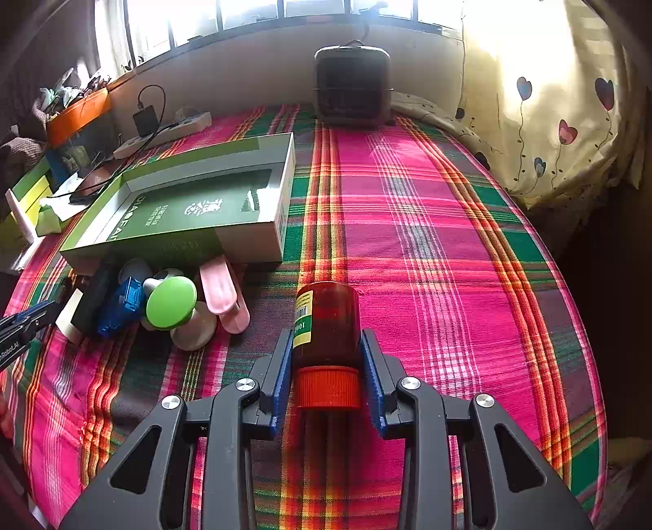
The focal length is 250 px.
With the gripper fingers opening to 0.038 m, is the red-capped bottle too wide to fit between them?
A. Yes
B. No
Answer: B
Which direction, right or left, gets the shallow green-rimmed cardboard box at (x=182, y=210) over to the red-capped bottle?
A. right
B. left
Answer: A
When the shallow green-rimmed cardboard box at (x=182, y=210) is the comparison point, does the red-capped bottle sit closer to the camera or farther from it?
A. farther
B. closer
Answer: B
In the image, should the red-capped bottle move up or down to reach the shallow green-rimmed cardboard box at (x=182, y=210)?
A. up
B. down
Answer: A
